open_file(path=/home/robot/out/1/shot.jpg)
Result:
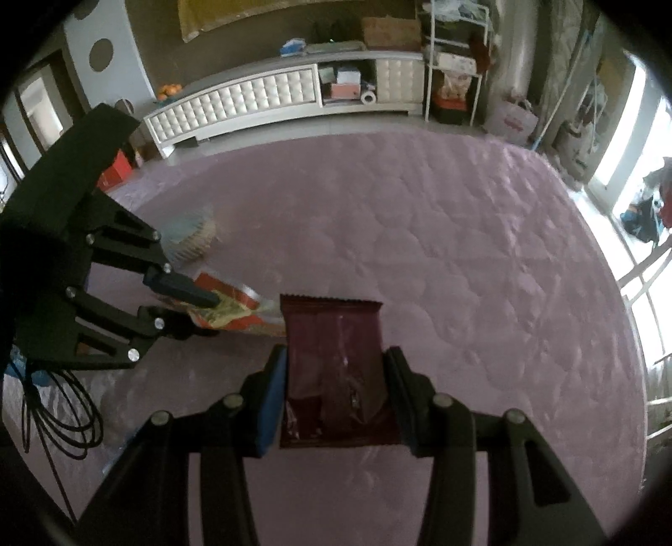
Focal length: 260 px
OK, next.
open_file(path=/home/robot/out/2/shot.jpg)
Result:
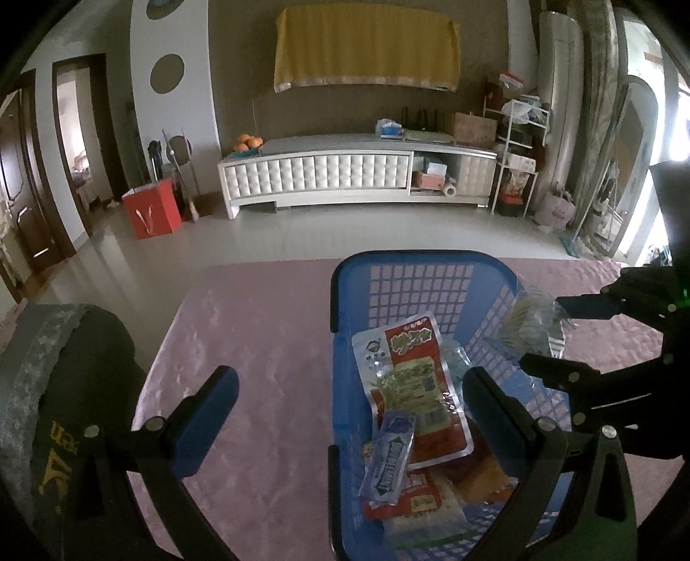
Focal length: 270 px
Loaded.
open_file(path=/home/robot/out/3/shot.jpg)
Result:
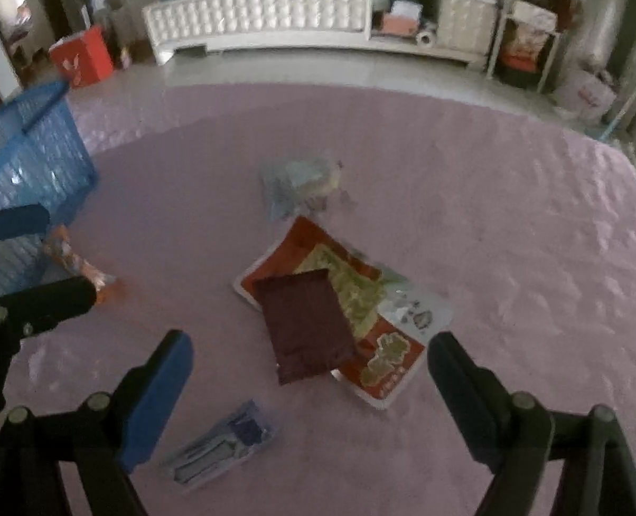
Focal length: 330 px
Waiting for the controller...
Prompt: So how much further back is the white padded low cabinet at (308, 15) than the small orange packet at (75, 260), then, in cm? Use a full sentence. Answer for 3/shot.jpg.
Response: The difference in camera distance, the white padded low cabinet at (308, 15) minus the small orange packet at (75, 260), is 92.4 cm.

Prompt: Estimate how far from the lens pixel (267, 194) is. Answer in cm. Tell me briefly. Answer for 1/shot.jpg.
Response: Pixel (267, 194) appears at a camera distance of 26.4 cm.

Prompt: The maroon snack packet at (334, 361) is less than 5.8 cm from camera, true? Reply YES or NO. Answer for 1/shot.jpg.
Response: NO

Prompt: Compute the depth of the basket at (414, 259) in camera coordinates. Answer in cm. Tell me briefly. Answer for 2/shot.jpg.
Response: The basket at (414, 259) sits 24.8 cm from the camera.

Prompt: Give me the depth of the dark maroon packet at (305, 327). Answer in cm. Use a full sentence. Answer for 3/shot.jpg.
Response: By my estimate, the dark maroon packet at (305, 327) is 20.7 cm from the camera.

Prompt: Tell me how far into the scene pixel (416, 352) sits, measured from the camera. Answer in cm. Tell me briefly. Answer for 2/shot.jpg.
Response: Pixel (416, 352) has a depth from the camera of 23.5 cm.

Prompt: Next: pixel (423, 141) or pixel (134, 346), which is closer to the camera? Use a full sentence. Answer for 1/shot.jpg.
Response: Of pixel (423, 141) and pixel (134, 346), nearest the camera position is pixel (134, 346).

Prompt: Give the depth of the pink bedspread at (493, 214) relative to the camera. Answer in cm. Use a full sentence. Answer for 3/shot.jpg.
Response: The range from the camera to the pink bedspread at (493, 214) is 26.2 cm.

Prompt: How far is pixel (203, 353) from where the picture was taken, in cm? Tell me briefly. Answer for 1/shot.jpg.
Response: The z-distance from the camera to pixel (203, 353) is 17.4 cm.

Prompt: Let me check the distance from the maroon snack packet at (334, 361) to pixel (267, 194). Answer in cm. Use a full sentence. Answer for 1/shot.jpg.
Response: A string stretched from the maroon snack packet at (334, 361) to pixel (267, 194) would measure 21.4 cm.

